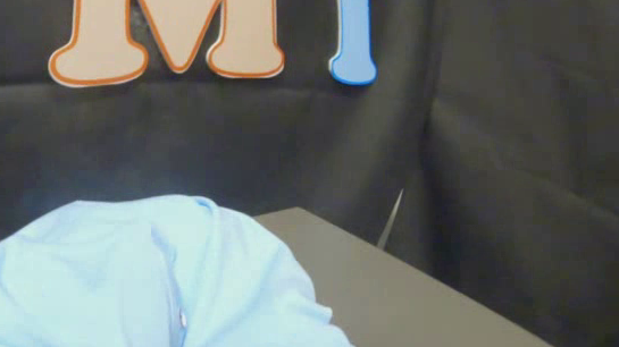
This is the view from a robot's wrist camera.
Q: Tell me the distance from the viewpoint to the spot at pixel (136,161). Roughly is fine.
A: approx. 42 centimeters
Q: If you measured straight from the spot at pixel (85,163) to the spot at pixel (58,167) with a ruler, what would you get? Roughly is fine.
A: approx. 3 centimeters
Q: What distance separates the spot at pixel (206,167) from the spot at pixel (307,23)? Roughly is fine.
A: approx. 31 centimeters
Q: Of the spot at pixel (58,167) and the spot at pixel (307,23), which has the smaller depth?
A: the spot at pixel (58,167)
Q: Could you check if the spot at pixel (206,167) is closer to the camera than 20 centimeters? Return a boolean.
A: false
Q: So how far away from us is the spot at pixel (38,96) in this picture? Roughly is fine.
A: approx. 31 centimeters
